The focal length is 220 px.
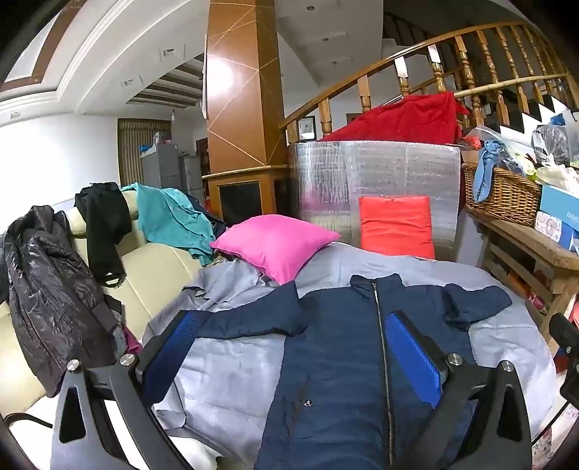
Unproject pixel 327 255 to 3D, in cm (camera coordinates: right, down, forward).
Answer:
(16.0, 2.8, 92.2)

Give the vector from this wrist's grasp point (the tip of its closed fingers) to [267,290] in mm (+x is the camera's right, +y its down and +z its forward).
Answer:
(-80, 122, 675)

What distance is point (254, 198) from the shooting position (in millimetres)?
1203

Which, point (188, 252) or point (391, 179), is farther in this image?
point (391, 179)

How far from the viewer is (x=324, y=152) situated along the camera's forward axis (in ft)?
3.833

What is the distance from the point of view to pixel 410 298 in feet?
1.985

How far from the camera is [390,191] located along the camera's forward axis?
1.132m

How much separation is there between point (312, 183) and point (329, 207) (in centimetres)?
17.7

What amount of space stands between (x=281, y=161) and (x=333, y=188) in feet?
1.178

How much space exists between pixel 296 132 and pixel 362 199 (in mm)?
583

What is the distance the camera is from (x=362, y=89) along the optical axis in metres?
1.020

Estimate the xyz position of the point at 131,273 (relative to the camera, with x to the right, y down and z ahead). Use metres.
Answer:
(-0.537, 0.086, 0.618)

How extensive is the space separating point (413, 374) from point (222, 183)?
4.280ft

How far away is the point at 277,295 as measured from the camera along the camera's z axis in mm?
616

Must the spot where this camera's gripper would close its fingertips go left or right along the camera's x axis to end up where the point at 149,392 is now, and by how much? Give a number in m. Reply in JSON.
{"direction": "left", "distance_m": 0.051}

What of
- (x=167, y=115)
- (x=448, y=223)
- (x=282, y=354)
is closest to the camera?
(x=282, y=354)

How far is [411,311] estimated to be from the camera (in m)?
0.559

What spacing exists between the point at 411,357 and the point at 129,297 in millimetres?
752

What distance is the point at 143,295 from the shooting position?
2.008 ft

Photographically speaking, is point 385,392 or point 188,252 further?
point 188,252

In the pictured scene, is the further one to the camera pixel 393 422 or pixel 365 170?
pixel 365 170

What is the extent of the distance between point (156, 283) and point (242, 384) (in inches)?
18.86

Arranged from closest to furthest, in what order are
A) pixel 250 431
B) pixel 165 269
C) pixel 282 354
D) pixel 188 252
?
pixel 250 431, pixel 282 354, pixel 165 269, pixel 188 252

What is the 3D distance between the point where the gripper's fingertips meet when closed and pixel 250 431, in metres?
0.366

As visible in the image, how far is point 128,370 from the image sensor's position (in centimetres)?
5.6

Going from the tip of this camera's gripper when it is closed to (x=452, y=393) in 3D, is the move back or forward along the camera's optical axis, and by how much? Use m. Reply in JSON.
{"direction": "back", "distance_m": 0.086}

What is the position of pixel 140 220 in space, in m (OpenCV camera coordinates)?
(-0.582, -0.108, 0.725)
